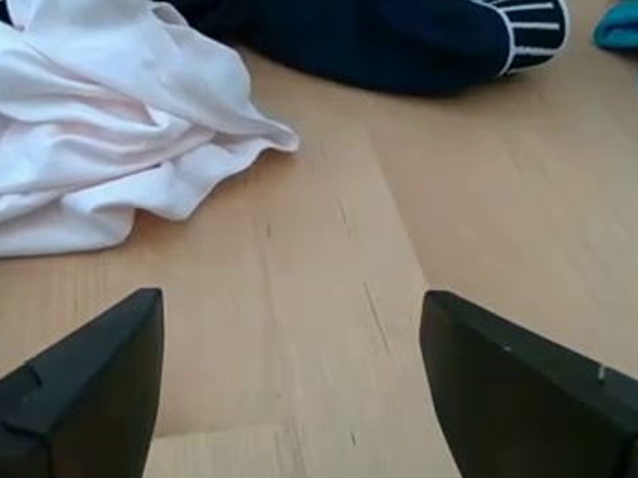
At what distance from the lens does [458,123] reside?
0.238 meters

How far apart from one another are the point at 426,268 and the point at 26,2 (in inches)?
6.37

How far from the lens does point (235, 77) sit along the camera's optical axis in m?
0.201

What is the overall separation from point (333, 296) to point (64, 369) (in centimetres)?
12.4

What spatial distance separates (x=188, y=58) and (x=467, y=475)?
0.149 metres

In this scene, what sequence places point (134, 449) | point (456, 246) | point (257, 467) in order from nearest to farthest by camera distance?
point (134, 449), point (257, 467), point (456, 246)

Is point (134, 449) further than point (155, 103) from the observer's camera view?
No

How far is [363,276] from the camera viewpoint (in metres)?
0.193

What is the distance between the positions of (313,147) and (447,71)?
60 mm

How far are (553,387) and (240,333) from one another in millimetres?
116

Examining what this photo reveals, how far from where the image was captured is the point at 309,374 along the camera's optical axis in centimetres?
17.2

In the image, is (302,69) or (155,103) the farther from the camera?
(302,69)

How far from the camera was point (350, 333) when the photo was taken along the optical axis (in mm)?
181

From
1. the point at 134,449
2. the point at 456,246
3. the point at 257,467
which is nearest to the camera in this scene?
the point at 134,449

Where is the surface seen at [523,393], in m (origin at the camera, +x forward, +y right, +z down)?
(0.079, 0.025, 0.019)

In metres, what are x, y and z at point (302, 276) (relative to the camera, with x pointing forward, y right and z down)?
(0.191, -0.006, 0.012)

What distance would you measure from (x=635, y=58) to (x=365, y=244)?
156mm

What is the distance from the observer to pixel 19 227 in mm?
177

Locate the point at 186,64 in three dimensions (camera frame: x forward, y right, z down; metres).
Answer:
(0.189, -0.043, -0.057)

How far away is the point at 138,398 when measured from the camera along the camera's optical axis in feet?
0.267

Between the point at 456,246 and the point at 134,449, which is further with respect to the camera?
the point at 456,246

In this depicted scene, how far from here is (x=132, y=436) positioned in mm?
79

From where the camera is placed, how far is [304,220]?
0.205 metres
